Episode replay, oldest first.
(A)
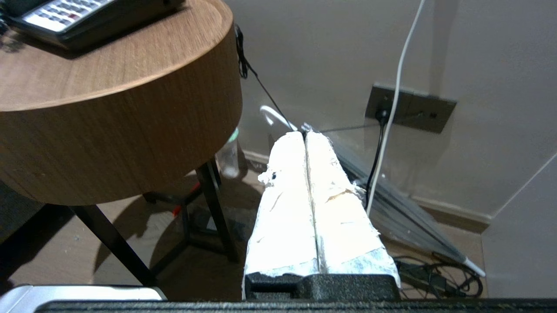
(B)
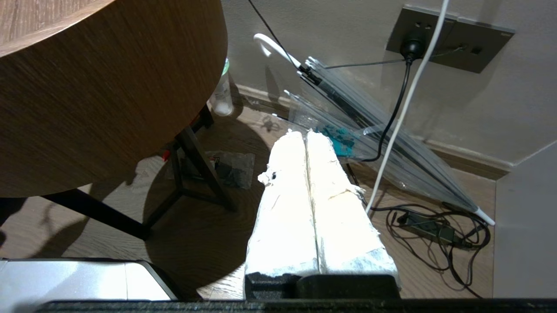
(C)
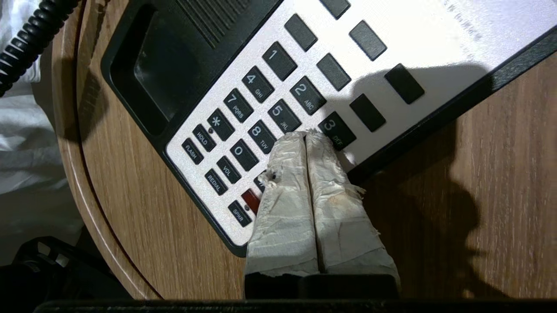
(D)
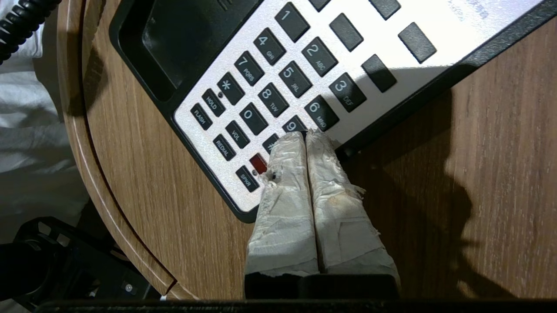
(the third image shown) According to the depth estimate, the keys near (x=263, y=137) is 13.3 centimetres from the camera.
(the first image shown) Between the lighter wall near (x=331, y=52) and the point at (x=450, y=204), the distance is 55.3 centimetres.
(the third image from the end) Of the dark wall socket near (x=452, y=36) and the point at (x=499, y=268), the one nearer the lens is the dark wall socket near (x=452, y=36).
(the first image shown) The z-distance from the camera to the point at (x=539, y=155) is 58.7 centimetres.
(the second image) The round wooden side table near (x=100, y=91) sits 21.3 centimetres from the camera.
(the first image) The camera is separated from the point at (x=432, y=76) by 55.2 centimetres.
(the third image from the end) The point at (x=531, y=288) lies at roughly 53.4 centimetres from the camera.
